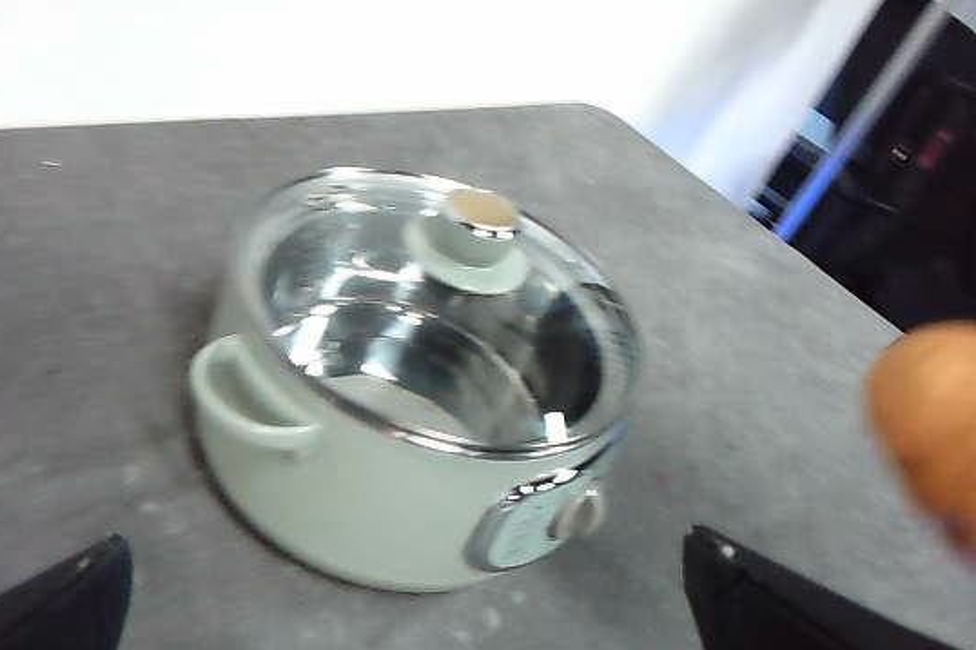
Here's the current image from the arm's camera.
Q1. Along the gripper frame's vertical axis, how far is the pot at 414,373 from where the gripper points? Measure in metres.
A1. The TCP, moving up or down in the gripper frame to center on the pot at 414,373, needs to go 0.12 m down.

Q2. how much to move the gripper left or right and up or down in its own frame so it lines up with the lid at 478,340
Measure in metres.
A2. Go 0.05 m to the right and 0.09 m down.

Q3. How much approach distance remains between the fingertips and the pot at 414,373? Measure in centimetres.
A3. 43 cm.

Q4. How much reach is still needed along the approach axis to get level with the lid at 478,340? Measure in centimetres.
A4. 43 cm or so.

